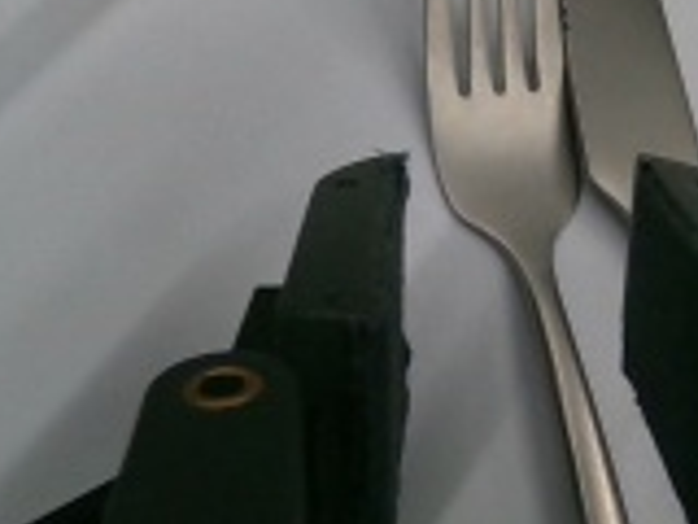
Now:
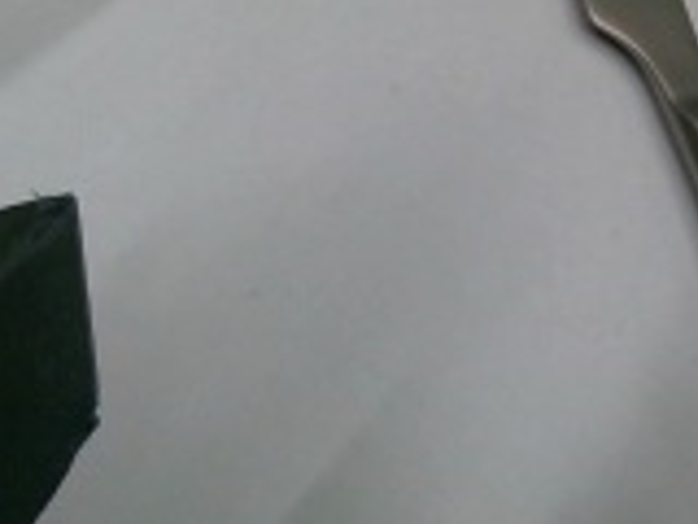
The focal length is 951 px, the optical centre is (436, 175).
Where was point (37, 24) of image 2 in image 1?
out of view
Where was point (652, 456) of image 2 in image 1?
out of view
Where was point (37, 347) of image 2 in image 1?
on the gripper
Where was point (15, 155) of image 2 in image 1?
out of view
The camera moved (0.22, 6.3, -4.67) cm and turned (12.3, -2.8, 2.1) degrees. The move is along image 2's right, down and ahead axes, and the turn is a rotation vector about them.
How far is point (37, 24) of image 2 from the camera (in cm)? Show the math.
Match in image 1: out of view, so can't triangulate
Estimated depth ≈ 18.5 cm
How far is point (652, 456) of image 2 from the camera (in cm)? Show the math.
Match in image 1: out of view, so can't triangulate
Estimated depth ≈ 14.0 cm
